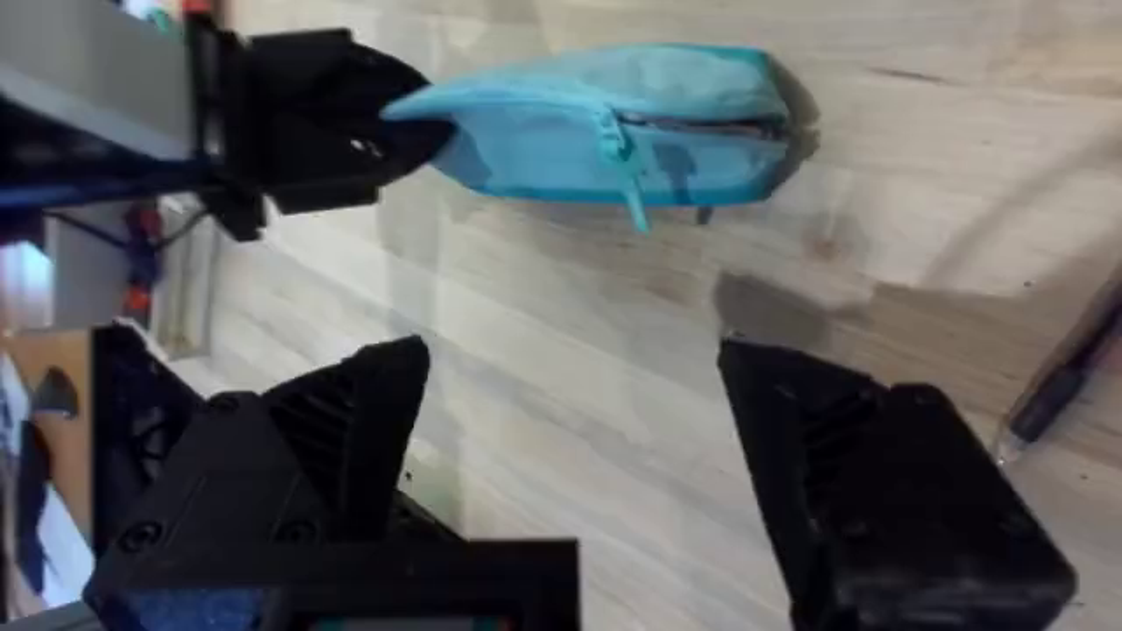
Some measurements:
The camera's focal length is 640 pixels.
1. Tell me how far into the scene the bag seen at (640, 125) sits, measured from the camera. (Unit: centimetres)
27.9
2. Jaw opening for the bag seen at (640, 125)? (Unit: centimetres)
7.9
